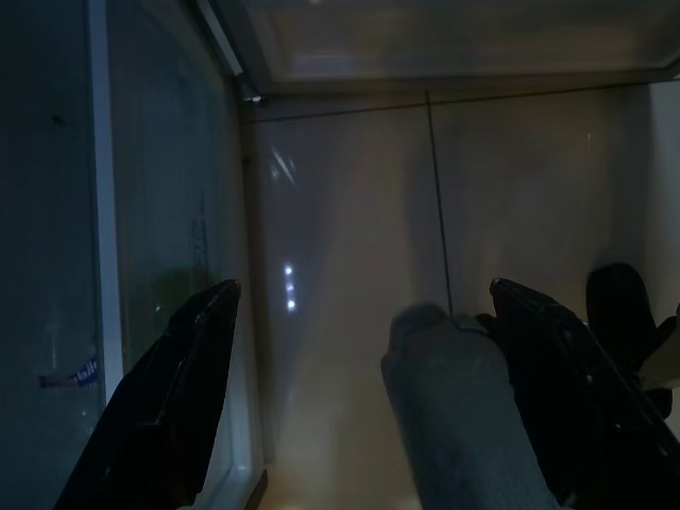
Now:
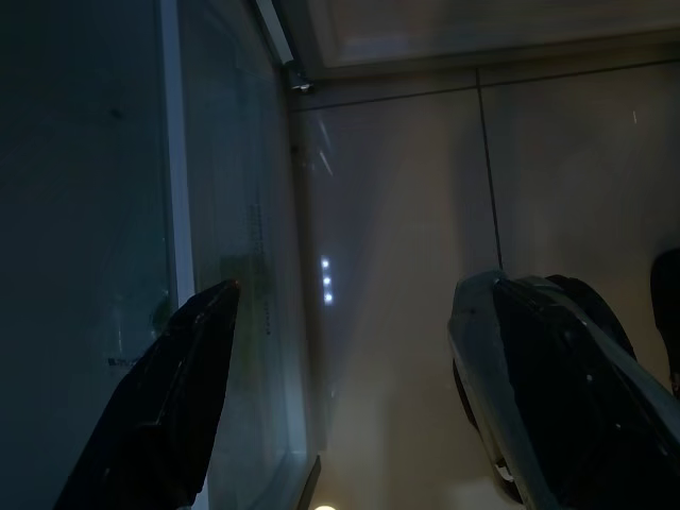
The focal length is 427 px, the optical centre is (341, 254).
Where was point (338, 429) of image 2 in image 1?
[286, 441]
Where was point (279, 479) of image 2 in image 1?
[221, 494]
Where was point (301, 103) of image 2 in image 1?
[254, 114]
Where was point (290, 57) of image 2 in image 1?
[240, 70]
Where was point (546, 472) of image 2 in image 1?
on the gripper
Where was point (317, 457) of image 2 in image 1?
[263, 471]
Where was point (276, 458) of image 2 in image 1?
[220, 474]
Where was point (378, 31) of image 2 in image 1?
[329, 47]
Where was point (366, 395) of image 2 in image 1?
[314, 407]
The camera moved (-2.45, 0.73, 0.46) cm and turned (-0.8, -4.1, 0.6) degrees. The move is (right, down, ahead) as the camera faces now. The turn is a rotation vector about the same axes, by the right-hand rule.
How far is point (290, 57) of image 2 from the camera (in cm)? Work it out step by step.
Same point in image 1: (240, 70)
Lens distortion: small
Corrected for the turn = (240, 70) rotated by (0.8, 4.1, -0.6) degrees = (269, 66)
Parallax in x = 269 − 290 = -21 px
Pixels from centre = 269 − 341 = -72 px
Depth = (focal length × move right − pixels from centre × move ahead) ÷ parallax = (427 × (-2.45) − (-72) × 0.46) ÷ (-21) = (-1046.15 − (-33.12)) ÷ (-21) = -1013.03 ÷ (-21) = 48.2 cm
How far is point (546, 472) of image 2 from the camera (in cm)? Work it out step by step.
Same point in image 1: it moves with the camera, so can't triangulate
Depth ≈ 8.2 cm
